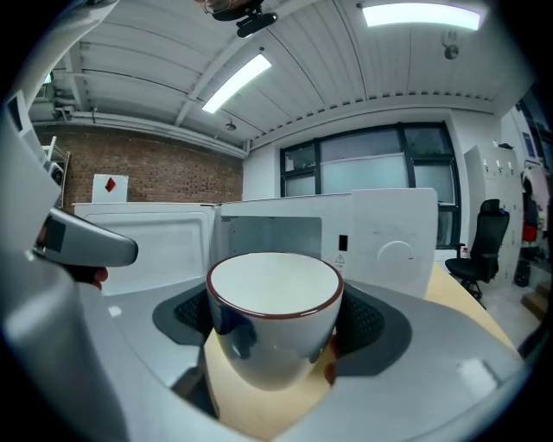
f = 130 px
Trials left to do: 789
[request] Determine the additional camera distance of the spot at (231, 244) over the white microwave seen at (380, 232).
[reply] About 0.27 meters
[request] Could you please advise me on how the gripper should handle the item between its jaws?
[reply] Hold it gently but securely by its sides and keep it upright, so that it doesn't slip or get damaged.
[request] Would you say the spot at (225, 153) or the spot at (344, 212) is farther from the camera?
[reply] The spot at (225, 153)
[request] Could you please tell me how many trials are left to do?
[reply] There are 789 trials left to do.
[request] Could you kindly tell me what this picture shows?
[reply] It shows a wide-angle view of a gripper around a white and blue cup with a brown rim, with an open white microwave behind it in a room with a brick wall and windows.
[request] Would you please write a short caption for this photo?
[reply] A gripper holds a cup in front of an open microwave.
